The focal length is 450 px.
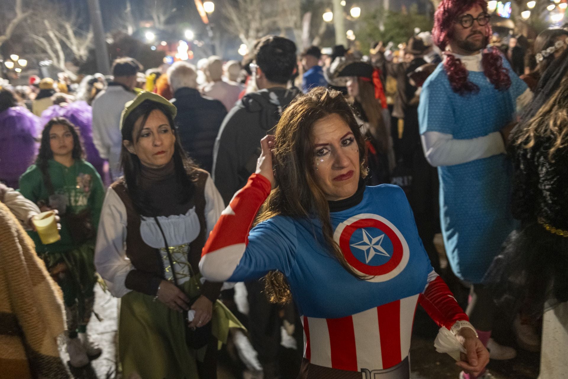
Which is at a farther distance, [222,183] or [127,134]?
[222,183]

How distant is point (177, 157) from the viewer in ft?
8.80

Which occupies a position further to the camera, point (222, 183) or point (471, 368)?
point (222, 183)

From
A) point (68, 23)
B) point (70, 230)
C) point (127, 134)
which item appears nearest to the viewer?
point (127, 134)

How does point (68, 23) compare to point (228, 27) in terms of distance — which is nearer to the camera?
point (68, 23)

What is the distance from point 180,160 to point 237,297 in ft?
8.30

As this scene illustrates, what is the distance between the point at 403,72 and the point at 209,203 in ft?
12.3

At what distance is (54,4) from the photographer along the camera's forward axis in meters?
13.9

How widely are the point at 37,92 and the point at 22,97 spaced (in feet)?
1.25

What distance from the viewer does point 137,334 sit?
2.43 metres

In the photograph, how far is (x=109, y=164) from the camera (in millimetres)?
5562

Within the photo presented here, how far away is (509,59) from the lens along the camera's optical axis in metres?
5.19

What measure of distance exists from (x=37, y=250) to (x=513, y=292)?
3400 millimetres

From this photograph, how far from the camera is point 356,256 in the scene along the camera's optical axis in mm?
1689

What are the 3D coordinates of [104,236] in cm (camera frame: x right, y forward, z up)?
(-97, 246, -26)

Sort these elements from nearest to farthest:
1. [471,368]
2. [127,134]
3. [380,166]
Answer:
[471,368] < [127,134] < [380,166]

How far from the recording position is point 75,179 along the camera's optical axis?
148 inches

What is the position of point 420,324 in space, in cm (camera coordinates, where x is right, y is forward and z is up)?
(122, 403, -120)

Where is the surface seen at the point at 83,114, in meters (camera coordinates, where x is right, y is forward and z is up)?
(-2.60, 5.86, 0.97)

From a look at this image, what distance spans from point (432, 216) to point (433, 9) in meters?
3.25

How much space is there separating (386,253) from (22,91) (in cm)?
921

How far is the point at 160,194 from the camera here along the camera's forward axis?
8.39ft

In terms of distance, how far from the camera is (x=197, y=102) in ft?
15.2
